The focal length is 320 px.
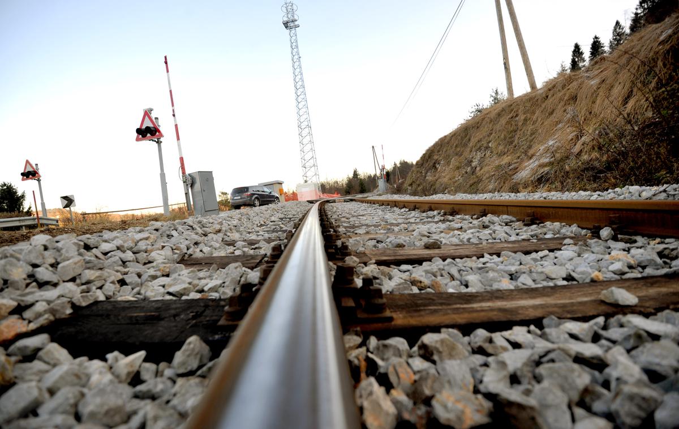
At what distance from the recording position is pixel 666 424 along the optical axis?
1.82 ft

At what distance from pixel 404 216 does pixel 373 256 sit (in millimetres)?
2964

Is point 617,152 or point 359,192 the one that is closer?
point 617,152

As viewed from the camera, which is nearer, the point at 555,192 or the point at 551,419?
the point at 551,419

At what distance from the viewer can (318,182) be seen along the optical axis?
27.8 metres

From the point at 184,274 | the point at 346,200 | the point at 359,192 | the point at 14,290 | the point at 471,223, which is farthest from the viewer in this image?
the point at 359,192

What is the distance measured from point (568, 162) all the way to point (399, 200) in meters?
3.17

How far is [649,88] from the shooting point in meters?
4.88

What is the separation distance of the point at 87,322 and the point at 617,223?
116 inches

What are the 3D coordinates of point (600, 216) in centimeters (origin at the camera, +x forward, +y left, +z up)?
(234, -190, -1)

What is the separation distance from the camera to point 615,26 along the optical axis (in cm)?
2920

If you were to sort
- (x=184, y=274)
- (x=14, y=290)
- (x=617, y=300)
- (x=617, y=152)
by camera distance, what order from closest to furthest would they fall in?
(x=617, y=300) → (x=14, y=290) → (x=184, y=274) → (x=617, y=152)

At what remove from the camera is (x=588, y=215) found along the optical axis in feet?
8.03

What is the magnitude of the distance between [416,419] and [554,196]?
4875 mm

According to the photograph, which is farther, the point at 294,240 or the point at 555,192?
the point at 555,192

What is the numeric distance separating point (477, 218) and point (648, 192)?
4.78ft

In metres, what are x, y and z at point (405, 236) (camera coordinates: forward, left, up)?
(2.78, -0.57, -0.19)

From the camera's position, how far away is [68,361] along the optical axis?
36.8 inches

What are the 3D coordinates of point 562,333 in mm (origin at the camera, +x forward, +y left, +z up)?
(905, -628, -335)

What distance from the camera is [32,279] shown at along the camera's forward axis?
1482 mm

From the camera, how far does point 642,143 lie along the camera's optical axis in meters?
4.37

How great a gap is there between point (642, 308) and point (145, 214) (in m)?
12.4

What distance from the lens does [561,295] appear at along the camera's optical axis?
1.15 meters
